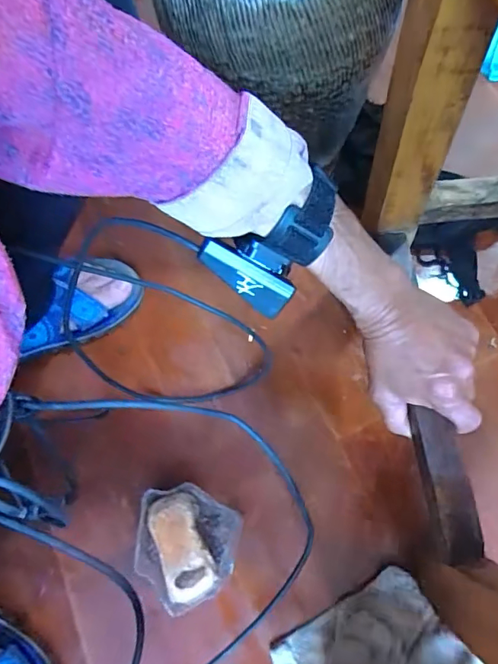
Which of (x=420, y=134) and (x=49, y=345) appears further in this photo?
(x=49, y=345)

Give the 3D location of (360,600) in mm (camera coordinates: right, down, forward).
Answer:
(105, 244, 447)

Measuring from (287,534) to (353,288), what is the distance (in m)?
0.279

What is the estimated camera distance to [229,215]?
0.284 m

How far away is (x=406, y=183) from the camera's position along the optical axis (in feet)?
1.098

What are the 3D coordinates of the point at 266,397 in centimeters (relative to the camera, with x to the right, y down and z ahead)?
(2.2, 7.1, 53.5)

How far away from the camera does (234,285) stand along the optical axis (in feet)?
1.087

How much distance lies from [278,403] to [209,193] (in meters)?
0.310

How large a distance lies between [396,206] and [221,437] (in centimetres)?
29.5

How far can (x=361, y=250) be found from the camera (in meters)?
0.319

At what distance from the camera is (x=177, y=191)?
0.887 feet

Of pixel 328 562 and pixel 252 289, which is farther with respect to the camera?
pixel 328 562

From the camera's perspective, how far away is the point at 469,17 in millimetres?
216

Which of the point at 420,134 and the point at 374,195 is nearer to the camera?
the point at 420,134

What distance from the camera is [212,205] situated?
278 millimetres

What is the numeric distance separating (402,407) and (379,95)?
43.4cm

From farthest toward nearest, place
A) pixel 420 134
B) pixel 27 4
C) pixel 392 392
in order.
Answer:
pixel 392 392
pixel 420 134
pixel 27 4

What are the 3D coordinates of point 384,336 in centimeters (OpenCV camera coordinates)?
(10.0, 0.3, 34.5)

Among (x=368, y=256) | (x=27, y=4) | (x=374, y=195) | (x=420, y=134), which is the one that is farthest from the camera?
(x=374, y=195)

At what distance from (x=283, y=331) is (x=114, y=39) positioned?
0.383 metres

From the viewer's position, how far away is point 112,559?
1.631ft

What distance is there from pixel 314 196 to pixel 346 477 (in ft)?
1.055

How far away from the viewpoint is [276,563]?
1.571 feet
